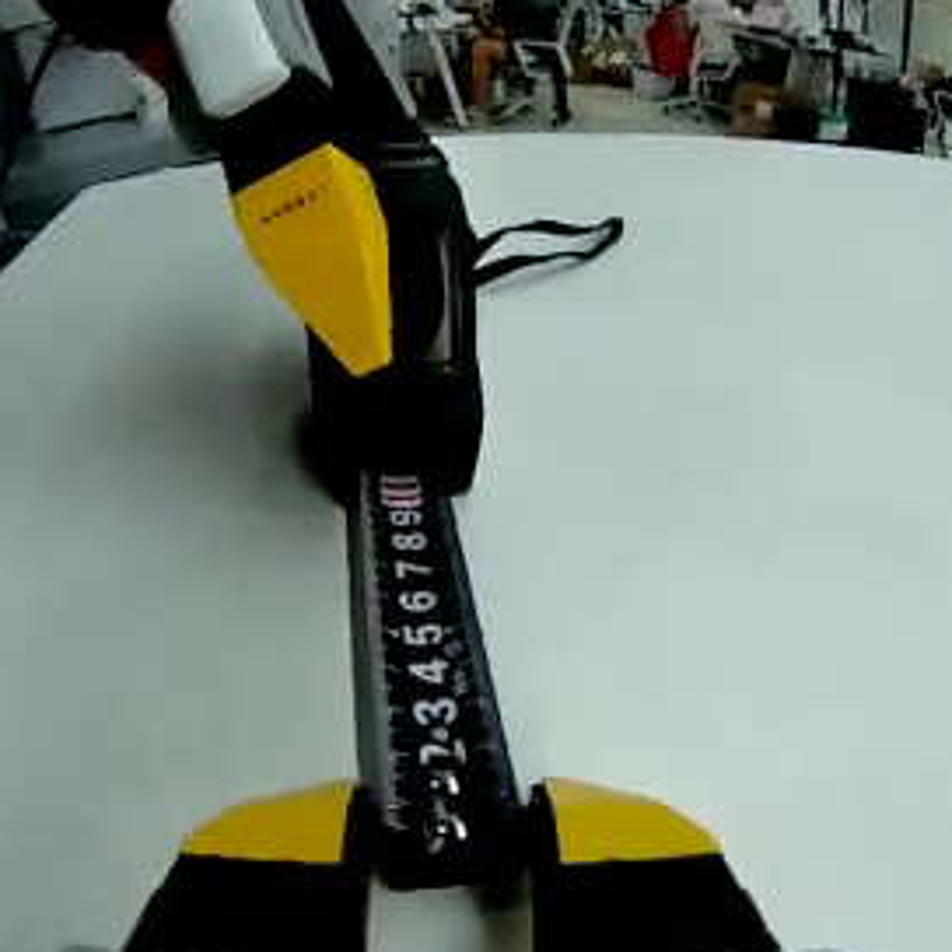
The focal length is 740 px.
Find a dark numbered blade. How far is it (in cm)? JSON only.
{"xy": [432, 736], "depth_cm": 12.4}
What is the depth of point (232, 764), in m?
0.13
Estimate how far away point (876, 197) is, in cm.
48.6
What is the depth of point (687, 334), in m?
0.28
